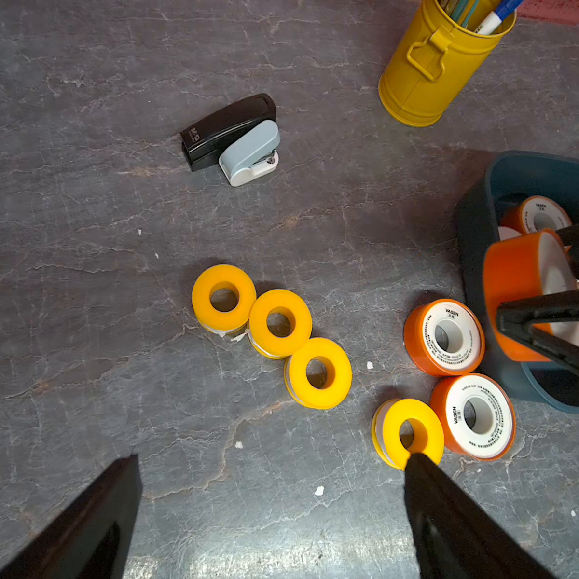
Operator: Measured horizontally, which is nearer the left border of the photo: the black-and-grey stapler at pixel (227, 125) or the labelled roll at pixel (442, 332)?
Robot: the black-and-grey stapler
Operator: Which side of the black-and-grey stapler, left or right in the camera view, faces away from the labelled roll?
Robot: left
